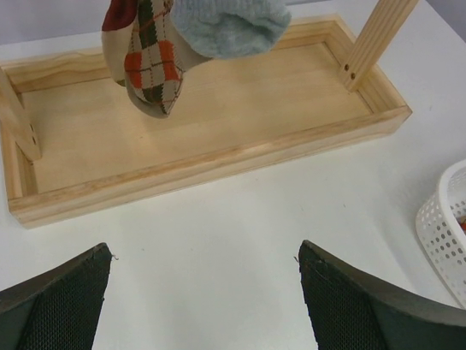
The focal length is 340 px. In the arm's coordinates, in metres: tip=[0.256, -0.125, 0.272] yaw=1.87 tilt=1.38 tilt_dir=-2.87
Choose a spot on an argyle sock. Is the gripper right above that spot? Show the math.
Argyle sock: pixel (112, 42)
Spot straight below the gripper: (180, 333)
Offset right in the picture ≈ -0.076 m
Offset up in the picture ≈ 0.224 m
Picture right, in the arm's axes = (cos(yaw), sin(yaw)) = (cos(1.87), sin(1.87)) = (-0.295, 0.956)
Picture up, in the arm's axes = (-sin(yaw), cos(yaw)) = (-0.956, -0.295)
Move = offset right · picture right + offset up · picture up = -0.076 · (-0.295, 0.956) + 0.224 · (-0.956, -0.295) = (-0.192, -0.139) m
Target = tip + move = (0.256, -0.125) + (-0.192, -0.139) = (0.064, -0.264) m
Length of the move = √((-0.192)² + (-0.139)²) = 0.237 m
Lined up (within 0.02 m)? 0.237 ≥ 0.02, so no
